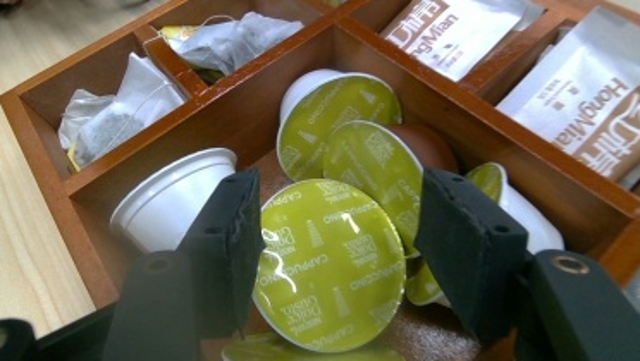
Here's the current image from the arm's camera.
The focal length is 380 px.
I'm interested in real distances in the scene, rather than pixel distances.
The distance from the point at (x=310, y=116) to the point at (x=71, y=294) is 5.1 inches.
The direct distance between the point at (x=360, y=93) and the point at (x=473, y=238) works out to 3.3 inches.
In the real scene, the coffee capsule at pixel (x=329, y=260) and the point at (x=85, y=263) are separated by 2.9 inches, point to point.
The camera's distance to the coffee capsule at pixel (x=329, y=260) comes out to 4.6 inches.
